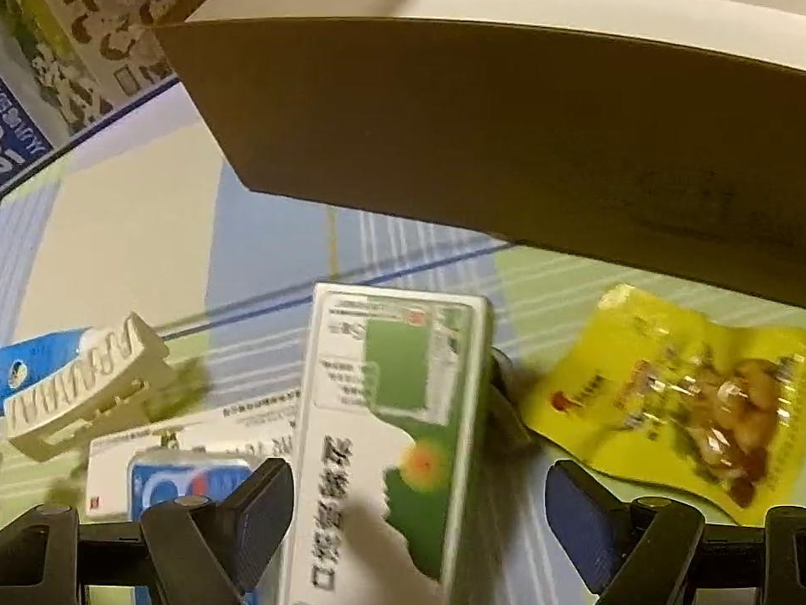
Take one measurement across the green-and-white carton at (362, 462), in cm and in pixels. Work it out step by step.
Real size ≈ 5.7 cm
Edges: (292, 452), (469, 478)
Apparent size = √((469 - 292)² + (478 - 452)²) = 179 px
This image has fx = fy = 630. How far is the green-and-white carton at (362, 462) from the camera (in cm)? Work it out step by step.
Depth = focal length · real size / apparent size = 630 · 5.7 / 179 = 20.1 cm
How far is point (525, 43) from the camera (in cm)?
19.0
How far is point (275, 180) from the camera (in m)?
0.33
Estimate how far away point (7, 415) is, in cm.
24.7
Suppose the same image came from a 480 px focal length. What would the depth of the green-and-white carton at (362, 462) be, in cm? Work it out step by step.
Depth = focal length · real size / apparent size = 480 · 5.7 / 179 = 15.3 cm
